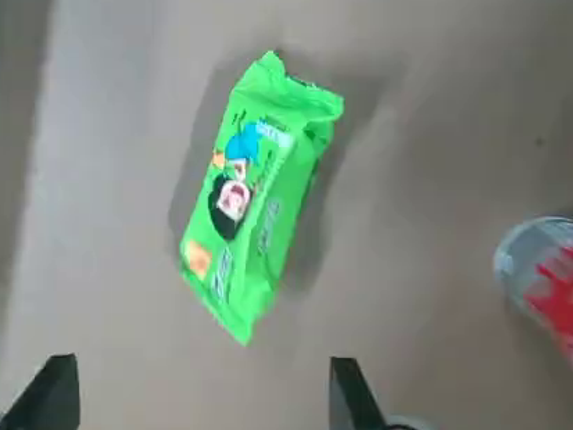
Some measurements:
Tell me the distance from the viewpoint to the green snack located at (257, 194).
Around 0.234 meters.

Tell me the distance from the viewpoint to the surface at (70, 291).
Around 0.298 meters.

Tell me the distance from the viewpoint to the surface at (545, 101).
Around 0.266 meters.

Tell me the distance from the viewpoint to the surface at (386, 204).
Around 0.282 meters.

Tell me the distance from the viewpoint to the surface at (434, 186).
Around 0.279 meters.

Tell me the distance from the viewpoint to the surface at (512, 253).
Around 0.280 meters.

